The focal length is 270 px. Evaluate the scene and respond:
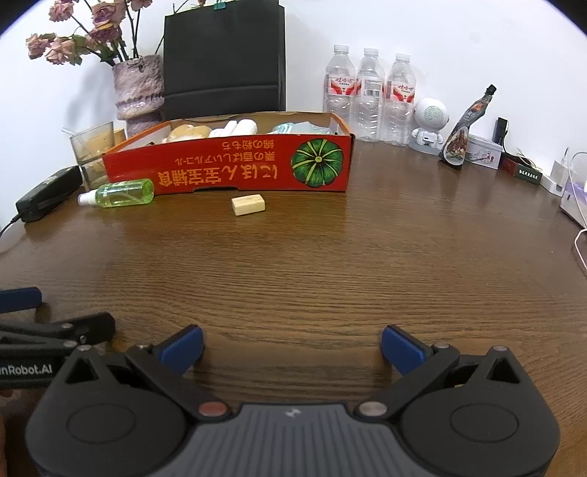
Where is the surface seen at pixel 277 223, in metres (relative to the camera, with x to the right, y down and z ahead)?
(-0.017, -0.037, 0.258)

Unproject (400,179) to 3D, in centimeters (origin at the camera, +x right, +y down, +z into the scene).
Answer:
(15.5, -12.4, 37.1)

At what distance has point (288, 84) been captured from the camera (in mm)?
529

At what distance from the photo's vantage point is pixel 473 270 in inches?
8.11

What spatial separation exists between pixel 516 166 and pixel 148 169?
2.515ft

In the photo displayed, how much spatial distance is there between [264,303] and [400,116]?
0.556 m

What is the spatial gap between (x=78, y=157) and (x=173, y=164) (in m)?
0.229

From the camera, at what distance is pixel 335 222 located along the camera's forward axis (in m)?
0.261

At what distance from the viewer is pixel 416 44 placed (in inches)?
16.66

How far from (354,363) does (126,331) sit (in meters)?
0.146

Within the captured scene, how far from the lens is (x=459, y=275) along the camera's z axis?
20.2 centimetres

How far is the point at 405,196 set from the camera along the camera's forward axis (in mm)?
323

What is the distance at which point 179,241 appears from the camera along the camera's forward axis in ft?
0.769

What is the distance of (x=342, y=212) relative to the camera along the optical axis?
277 millimetres

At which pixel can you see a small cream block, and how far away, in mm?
(248,204), 266 mm

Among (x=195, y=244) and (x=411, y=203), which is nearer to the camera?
(x=195, y=244)

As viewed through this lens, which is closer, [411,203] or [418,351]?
[418,351]

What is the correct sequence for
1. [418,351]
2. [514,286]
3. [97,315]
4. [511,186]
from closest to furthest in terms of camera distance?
1. [418,351]
2. [97,315]
3. [514,286]
4. [511,186]

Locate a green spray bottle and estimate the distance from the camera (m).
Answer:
(121, 193), 0.285 m

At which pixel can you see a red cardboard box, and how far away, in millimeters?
(228, 169), 298 millimeters
